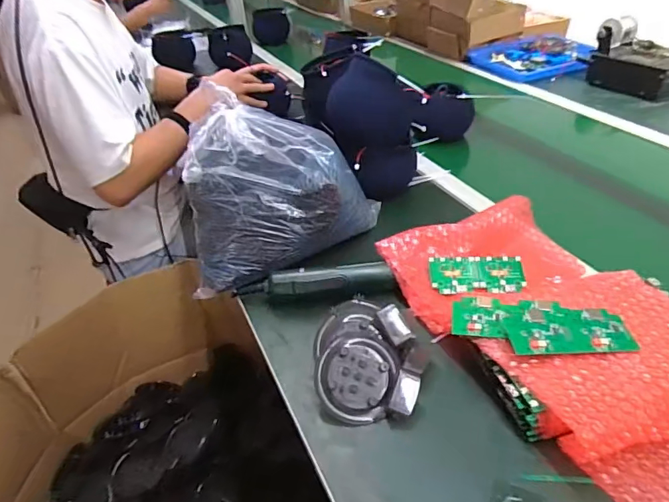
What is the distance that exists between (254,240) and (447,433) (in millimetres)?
334

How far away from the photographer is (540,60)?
1290 millimetres

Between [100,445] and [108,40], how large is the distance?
0.769 metres

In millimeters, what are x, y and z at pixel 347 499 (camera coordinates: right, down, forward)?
(12, 223, 416)

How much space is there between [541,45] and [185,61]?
108.2 centimetres

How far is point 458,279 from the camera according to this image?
0.583 metres

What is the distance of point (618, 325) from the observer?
18.03 inches

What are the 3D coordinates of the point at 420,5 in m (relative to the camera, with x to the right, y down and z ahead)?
(0.266, -0.760, 1.438)

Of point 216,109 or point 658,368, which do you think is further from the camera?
point 216,109

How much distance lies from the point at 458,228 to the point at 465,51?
0.959 m

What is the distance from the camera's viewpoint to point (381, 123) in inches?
28.68

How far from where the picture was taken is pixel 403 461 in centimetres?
44.3

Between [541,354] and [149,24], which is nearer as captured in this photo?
[541,354]

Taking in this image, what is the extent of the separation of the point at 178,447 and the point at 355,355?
62.2 centimetres

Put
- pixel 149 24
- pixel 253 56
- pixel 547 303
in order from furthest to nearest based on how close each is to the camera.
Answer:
pixel 149 24 > pixel 253 56 > pixel 547 303

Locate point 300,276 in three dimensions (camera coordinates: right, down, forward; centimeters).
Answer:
(-4.4, 3.3, 59.4)

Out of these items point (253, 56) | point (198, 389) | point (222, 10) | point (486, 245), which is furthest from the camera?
point (222, 10)

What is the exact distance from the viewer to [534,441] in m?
0.434

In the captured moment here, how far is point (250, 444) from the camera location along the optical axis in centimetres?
94.6

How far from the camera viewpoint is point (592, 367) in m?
0.428

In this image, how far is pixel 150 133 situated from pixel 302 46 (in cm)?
156.1

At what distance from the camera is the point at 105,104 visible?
799 millimetres

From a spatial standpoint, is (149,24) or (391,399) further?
(149,24)
